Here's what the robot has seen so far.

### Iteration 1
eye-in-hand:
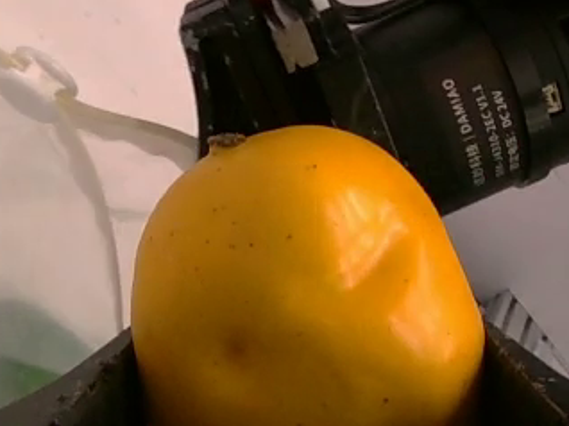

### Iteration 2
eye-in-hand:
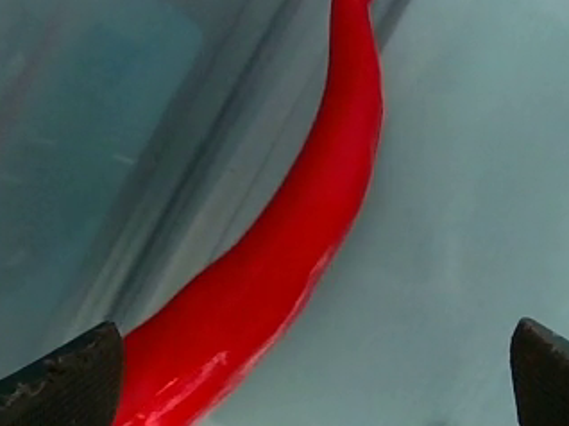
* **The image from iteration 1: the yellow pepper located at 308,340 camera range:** 10.8 cm
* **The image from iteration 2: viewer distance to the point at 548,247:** 18.0 cm
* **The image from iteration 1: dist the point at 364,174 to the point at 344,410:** 3.9 cm
